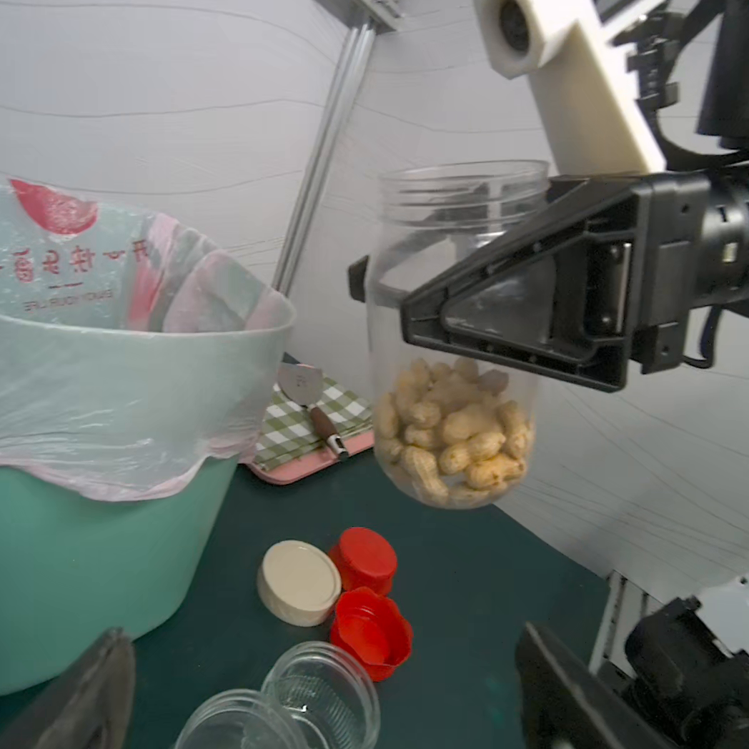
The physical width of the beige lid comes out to 0.08 m.
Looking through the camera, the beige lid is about 0.45 m away.
